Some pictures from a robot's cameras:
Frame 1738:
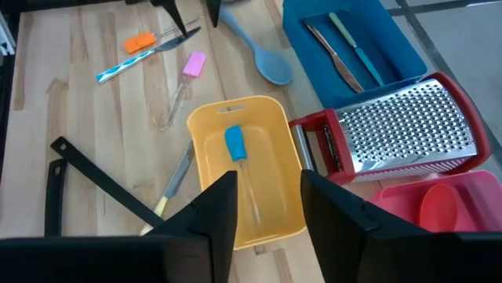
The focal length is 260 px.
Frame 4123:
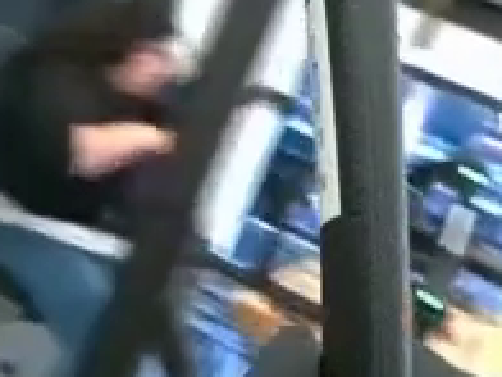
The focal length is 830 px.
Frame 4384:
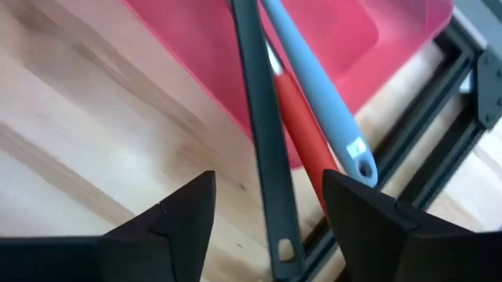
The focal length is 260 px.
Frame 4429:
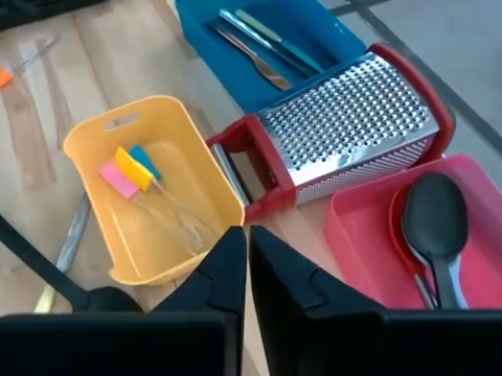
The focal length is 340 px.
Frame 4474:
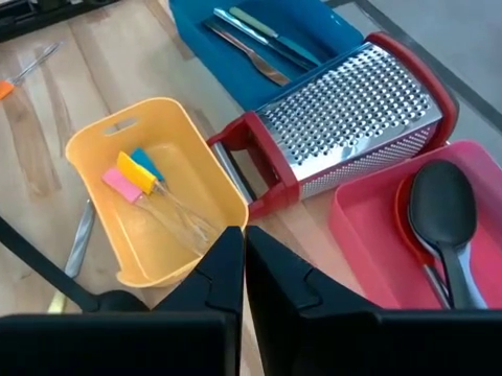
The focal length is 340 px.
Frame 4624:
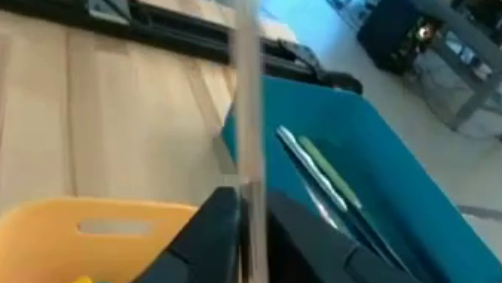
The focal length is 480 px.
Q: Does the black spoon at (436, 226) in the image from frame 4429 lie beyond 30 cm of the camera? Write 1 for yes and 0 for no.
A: 1
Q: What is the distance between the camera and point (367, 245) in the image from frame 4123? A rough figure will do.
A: Estimated at 8 cm.
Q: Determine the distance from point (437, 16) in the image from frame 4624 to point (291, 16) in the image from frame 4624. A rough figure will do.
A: My estimate is 97 cm.
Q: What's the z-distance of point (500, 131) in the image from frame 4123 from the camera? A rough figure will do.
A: About 348 cm from the camera.
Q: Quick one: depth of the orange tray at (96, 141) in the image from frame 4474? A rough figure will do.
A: I'd estimate 39 cm.
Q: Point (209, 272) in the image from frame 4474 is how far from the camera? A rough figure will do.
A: Roughly 7 cm.
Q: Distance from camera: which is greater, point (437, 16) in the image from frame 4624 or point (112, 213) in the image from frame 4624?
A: The farther one is point (437, 16) in the image from frame 4624.
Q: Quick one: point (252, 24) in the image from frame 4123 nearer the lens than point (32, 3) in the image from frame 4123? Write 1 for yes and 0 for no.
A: 1
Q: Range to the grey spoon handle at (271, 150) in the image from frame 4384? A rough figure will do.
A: That's 16 cm.
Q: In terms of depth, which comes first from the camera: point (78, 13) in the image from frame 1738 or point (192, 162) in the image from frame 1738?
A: Going with point (192, 162) in the image from frame 1738.
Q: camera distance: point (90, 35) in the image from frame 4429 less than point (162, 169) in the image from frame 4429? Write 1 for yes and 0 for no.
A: 0
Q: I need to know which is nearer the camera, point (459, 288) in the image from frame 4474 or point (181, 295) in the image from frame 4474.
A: Point (181, 295) in the image from frame 4474 is nearer.
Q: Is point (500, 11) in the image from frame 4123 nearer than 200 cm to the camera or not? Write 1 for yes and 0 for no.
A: 0
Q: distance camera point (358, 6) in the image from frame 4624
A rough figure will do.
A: 413 cm.
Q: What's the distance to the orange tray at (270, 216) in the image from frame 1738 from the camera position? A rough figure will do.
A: 39 cm, roughly.
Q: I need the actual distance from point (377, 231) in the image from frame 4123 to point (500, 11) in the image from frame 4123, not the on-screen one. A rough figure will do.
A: It's about 366 cm.
